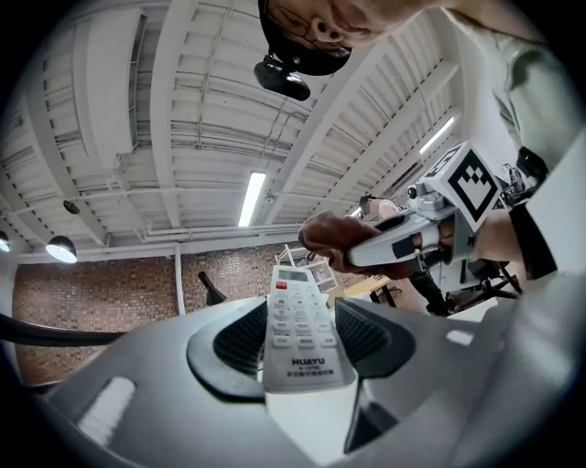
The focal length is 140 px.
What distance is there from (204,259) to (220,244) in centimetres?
47.7

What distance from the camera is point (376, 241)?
140 millimetres

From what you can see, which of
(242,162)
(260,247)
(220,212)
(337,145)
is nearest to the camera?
(242,162)

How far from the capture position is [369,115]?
184.5 cm

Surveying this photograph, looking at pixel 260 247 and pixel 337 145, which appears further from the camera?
pixel 260 247

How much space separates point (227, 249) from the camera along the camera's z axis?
2.943 m

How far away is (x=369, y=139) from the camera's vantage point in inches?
92.02

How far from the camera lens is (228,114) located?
1.310 meters

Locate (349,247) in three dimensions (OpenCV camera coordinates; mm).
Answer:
(64, 20, 162)

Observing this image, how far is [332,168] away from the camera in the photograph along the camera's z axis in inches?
111.44

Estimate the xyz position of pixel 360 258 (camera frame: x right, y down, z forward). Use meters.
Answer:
(0.073, 0.032, 0.151)

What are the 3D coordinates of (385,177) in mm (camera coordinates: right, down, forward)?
(2783, -1685, 3797)

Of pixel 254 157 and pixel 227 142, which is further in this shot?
pixel 254 157

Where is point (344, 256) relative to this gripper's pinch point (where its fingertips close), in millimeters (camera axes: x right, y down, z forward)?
(51, -22, 54)

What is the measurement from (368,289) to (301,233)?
1301 mm

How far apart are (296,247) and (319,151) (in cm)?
257.3

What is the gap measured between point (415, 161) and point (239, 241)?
17.326ft

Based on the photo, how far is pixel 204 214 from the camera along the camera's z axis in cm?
258.3

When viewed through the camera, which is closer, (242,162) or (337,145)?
(242,162)

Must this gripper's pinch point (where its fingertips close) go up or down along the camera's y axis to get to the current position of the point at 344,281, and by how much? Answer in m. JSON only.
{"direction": "down", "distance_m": 1.557}

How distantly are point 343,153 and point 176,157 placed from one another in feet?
9.503

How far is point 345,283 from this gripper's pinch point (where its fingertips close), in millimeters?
4624

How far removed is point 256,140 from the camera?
1.763 meters

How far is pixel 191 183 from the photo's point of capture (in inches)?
74.38

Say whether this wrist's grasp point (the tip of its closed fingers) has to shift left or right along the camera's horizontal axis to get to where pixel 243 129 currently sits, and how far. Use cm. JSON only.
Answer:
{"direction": "left", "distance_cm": 72.4}

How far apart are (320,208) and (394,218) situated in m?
3.945

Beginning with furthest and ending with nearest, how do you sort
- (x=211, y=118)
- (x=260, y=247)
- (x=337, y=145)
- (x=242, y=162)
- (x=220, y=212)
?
1. (x=260, y=247)
2. (x=220, y=212)
3. (x=337, y=145)
4. (x=242, y=162)
5. (x=211, y=118)
